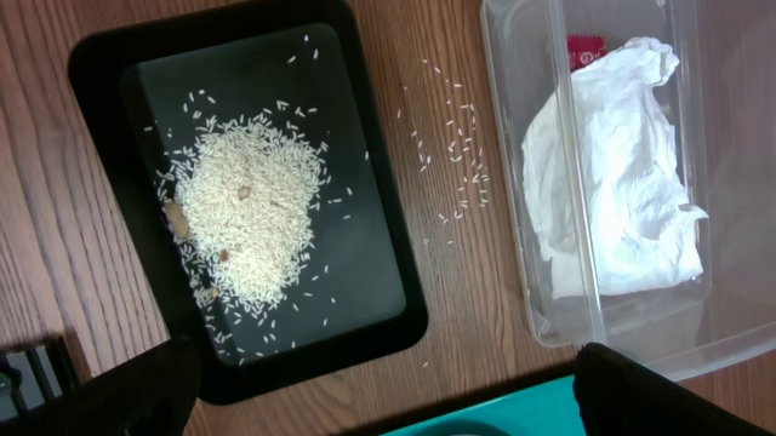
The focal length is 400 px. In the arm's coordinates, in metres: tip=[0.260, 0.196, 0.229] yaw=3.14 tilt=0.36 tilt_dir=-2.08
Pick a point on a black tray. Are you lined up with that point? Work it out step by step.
Black tray: pixel (220, 50)
Spot straight below the gripper: (336, 219)
Offset right in the image ≈ -0.086 m
Offset up in the image ≈ 0.129 m
Image right, in the arm's axes = (cos(yaw), sin(yaw)) = (cos(3.14), sin(3.14)) = (-1.000, 0.002)
Image up, in the arm's axes = (-sin(yaw), cos(yaw)) = (-0.002, -1.000)
Move = offset right × image right + offset up × image up = -0.086 × (-1.000, 0.002) + 0.129 × (-0.002, -1.000) = (0.086, -0.129) m
New position = tip + move = (0.260, 0.196) + (0.086, -0.129) = (0.346, 0.067) m
Length of the move = √(0.086² + (-0.129)²) = 0.155 m
Lined up (within 0.02 m)? 0.155 ≥ 0.02, so no
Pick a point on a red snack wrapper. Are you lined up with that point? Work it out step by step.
Red snack wrapper: pixel (586, 46)
Spot straight below the gripper: (336, 219)
Offset right in the image ≈ 0.183 m
Offset up in the image ≈ 0.135 m
Image right, in the arm's axes = (cos(yaw), sin(yaw)) = (cos(3.14), sin(3.14)) = (-1.000, 0.002)
Image up, in the arm's axes = (-sin(yaw), cos(yaw)) = (-0.002, -1.000)
Move = offset right × image right + offset up × image up = 0.183 × (-1.000, 0.002) + 0.135 × (-0.002, -1.000) = (-0.183, -0.135) m
New position = tip + move = (0.260, 0.196) + (-0.183, -0.135) = (0.077, 0.061) m
Length of the move = √((-0.183)² + (-0.135)²) = 0.227 m
Lined up (within 0.02 m)? 0.227 ≥ 0.02, so no
